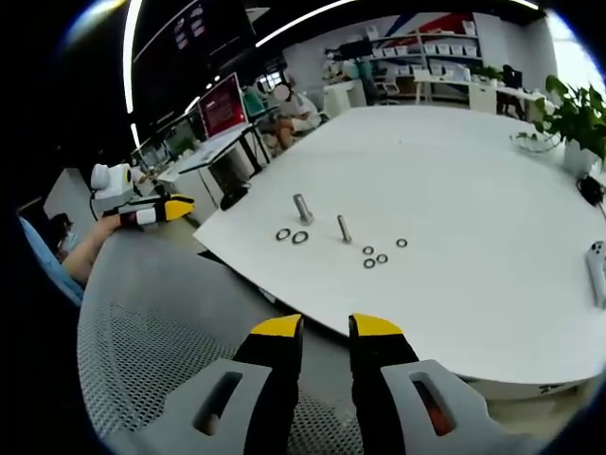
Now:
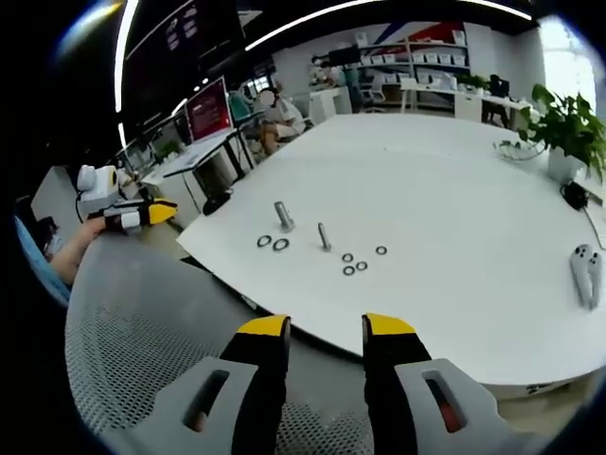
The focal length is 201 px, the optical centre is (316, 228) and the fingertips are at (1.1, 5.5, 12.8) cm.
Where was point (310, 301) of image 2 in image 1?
[329, 295]
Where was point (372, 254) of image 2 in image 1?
[392, 247]
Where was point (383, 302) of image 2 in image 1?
[399, 296]
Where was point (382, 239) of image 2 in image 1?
[400, 231]
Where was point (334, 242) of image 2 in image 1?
[354, 234]
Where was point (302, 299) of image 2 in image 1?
[322, 292]
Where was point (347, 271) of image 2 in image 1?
[367, 264]
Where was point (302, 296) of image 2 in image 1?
[322, 289]
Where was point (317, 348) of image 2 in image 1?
[335, 342]
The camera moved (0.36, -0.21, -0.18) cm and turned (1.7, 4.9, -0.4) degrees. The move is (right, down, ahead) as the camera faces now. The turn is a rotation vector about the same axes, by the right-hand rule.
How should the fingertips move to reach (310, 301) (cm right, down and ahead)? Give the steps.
Match in image 1: (329, 295)
Lens distortion: small
Without the rotation = (329, 295) rotated by (-1.7, -4.9, 0.4) degrees = (311, 302)
Shift in x = 311 - 310 = 1 px, too small to triangulate
Estimated depth ≈ 29.6 cm
Right of the camera ≈ -1.0 cm
Down from the camera ≈ 11.3 cm
Offset = (right, down, depth) - fingertips = (-1.0, 11.3, 29.6) - (1.1, 5.5, 12.8) = (-2.1, 5.8, 16.8) cm
Would closing now pinch that exact spot? no
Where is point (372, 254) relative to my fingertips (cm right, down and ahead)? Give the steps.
Match in image 1: (392, 247)
Lens distortion: small
Without the rotation = (392, 247) rotated by (-1.7, -4.9, 0.4) degrees = (373, 253)
Shift in x = 373 - 372 = 1 px, too small to triangulate
Estimated depth ≈ 33.4 cm
Right of the camera ≈ 9.6 cm
Down from the camera ≈ 4.5 cm
Offset = (right, down, depth) - fingertips = (9.6, 4.5, 33.4) - (1.1, 5.5, 12.8) = (8.5, -1.0, 20.6) cm
Would closing now pinch that exact spot? no
